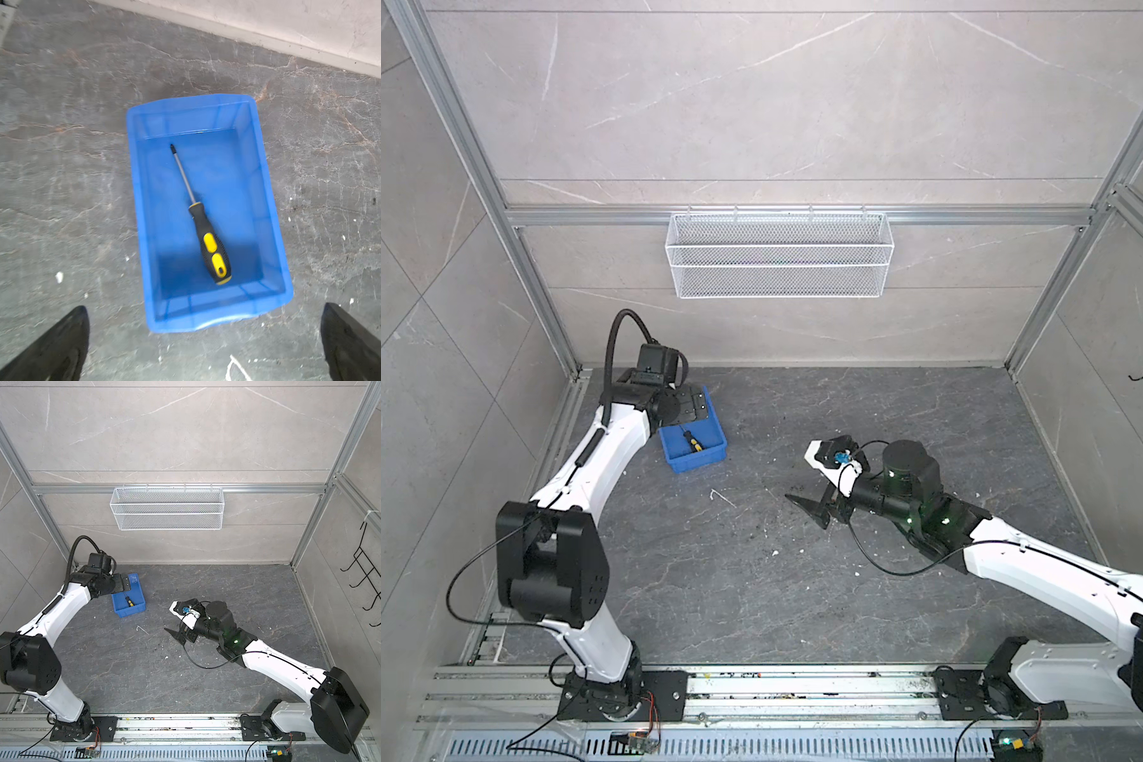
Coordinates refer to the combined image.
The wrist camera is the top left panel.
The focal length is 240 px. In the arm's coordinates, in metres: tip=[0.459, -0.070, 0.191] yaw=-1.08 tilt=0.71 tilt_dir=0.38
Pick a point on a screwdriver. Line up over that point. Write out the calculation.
Screwdriver: pixel (210, 241)
Where the gripper would land: (187, 279)
Offset right in the image ≈ 0.022 m
Offset up in the image ≈ 0.037 m
Image right, in the arm's axes = (cos(yaw), sin(yaw)) = (cos(-1.08), sin(-1.08)) = (0.471, -0.882)
Image up, in the arm's axes = (-sin(yaw), cos(yaw)) = (0.882, 0.471)
Move = offset right × image right + offset up × image up = 0.022 × (0.471, -0.882) + 0.037 × (0.882, 0.471) = (0.043, -0.002) m
Target = tip + move = (0.459, -0.070) + (0.043, -0.002) = (0.502, -0.072) m
Distance to move = √(0.043² + (-0.002)²) = 0.043 m
Lined up to begin with (within 0.02 m)? 0.043 ≥ 0.02, so no
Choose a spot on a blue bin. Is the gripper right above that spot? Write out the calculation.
Blue bin: pixel (270, 204)
Where the gripper would land: (187, 279)
Offset right in the image ≈ 0.076 m
Offset up in the image ≈ 0.068 m
Image right, in the arm's axes = (cos(yaw), sin(yaw)) = (cos(-1.08), sin(-1.08)) = (0.471, -0.882)
Image up, in the arm's axes = (-sin(yaw), cos(yaw)) = (0.882, 0.471)
Move = offset right × image right + offset up × image up = 0.076 × (0.471, -0.882) + 0.068 × (0.882, 0.471) = (0.096, -0.035) m
Target = tip + move = (0.459, -0.070) + (0.096, -0.035) = (0.555, -0.105) m
Distance to move = √(0.096² + (-0.035)²) = 0.102 m
Lined up (within 0.02 m)? 0.102 ≥ 0.02, so no
